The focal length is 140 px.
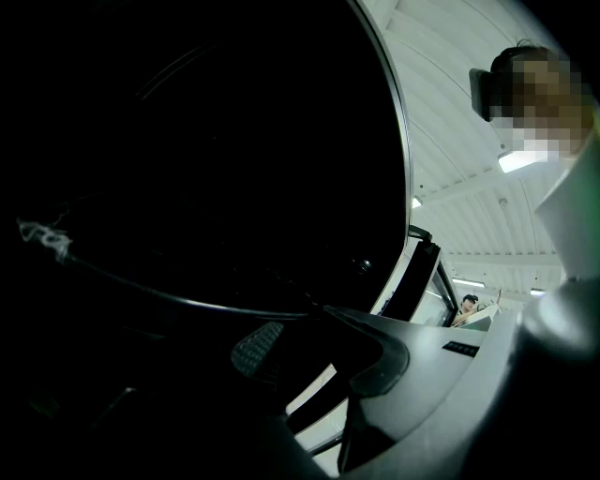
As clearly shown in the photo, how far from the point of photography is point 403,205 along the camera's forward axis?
13.1cm

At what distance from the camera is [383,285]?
0.22 meters

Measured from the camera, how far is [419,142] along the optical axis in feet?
4.12

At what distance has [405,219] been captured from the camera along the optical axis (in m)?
0.15
